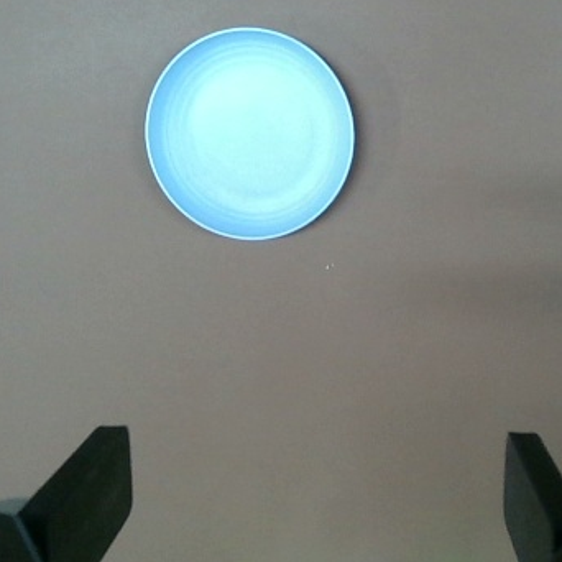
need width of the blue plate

About 20.2 cm.

